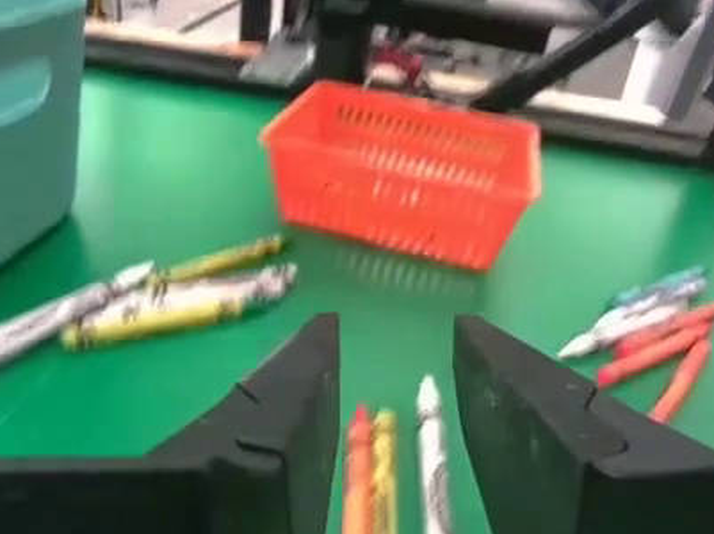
**If a tool must reach the yellow crayon at (x=383, y=422) from the side facing the orange-red crayon at (x=688, y=372), is that right or left, from the camera's view?
a: right
b: left**
a

**Does nudging the orange-red crayon at (x=688, y=372) on its left side, as the camera sees it, move it farther or closer, relative to the yellow crayon at (x=383, y=422)?
a: closer
b: farther**
b

